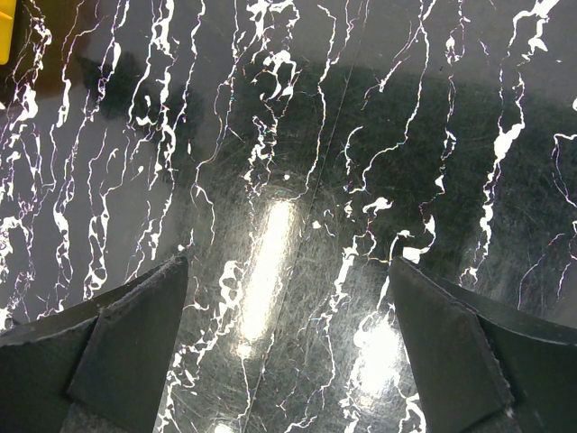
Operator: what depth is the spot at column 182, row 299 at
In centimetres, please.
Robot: 14.3 centimetres.
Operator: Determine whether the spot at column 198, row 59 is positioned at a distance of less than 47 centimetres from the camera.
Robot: Yes.
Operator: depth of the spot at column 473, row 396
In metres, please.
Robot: 0.082 metres.
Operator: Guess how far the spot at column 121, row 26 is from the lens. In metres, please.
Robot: 0.356 metres.
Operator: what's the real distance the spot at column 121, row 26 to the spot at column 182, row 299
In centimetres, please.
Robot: 33.9 centimetres.
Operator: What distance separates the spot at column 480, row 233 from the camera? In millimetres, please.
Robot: 261 millimetres.
